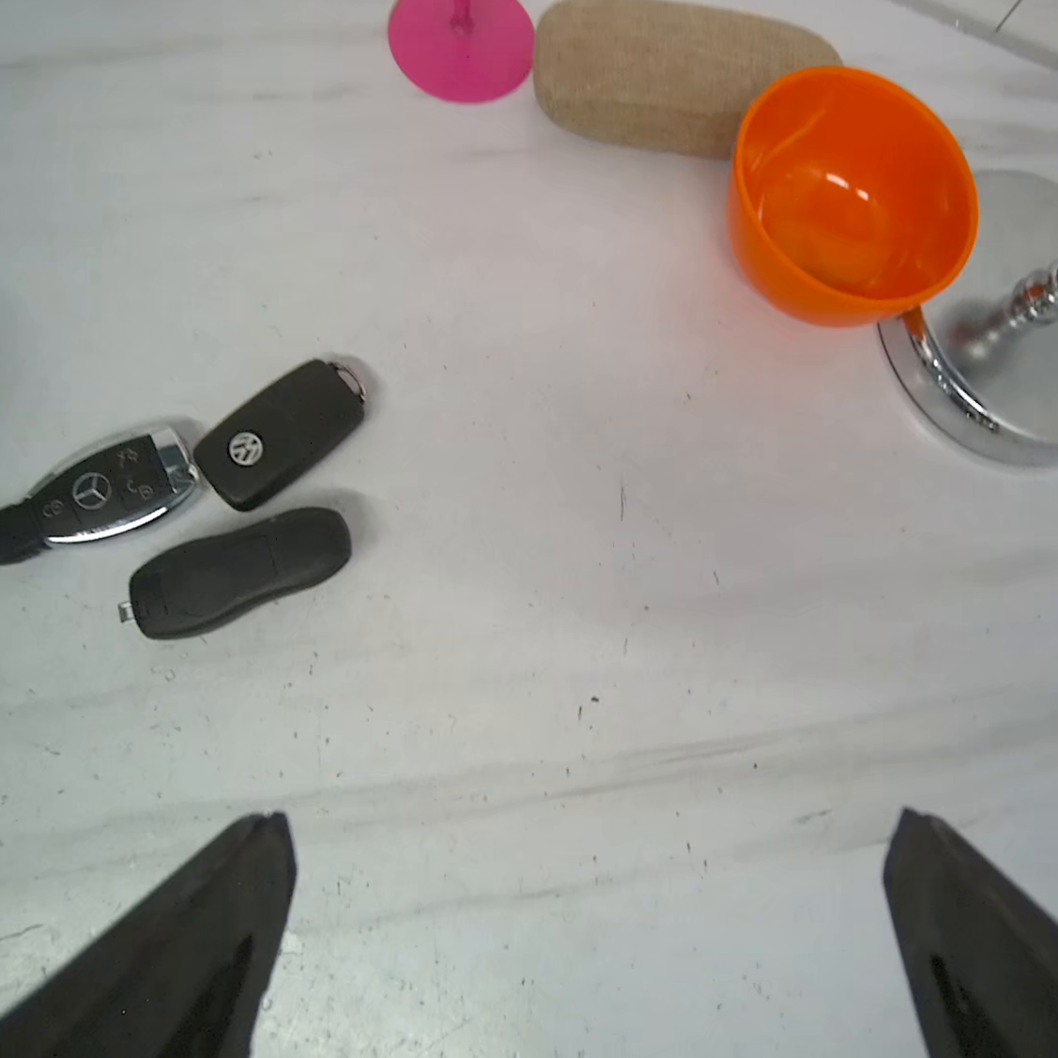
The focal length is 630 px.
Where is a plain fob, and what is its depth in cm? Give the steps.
Location: (240, 569)
Endpoints: (226, 533), (254, 607)
Size in pixels = √((254 − 226)² + (607 − 533)²) = 79 px
True size ≈ 3.2 cm
Depth = focal length × true size / size in pixels = 630 × 3.2 / 79 = 25.5 cm
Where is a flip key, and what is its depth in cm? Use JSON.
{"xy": [281, 439], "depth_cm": 28.7}
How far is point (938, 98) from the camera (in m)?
0.413
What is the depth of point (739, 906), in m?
0.284
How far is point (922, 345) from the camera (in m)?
0.349
